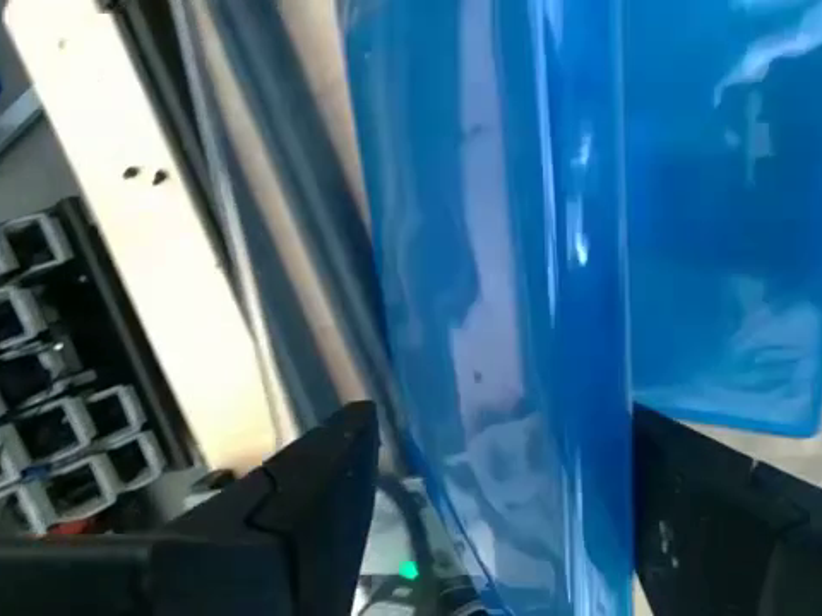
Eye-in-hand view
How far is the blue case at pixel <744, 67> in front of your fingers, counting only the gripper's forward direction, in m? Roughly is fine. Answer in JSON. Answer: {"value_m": 0.06}
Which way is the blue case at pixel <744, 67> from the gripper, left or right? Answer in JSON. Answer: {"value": "right"}
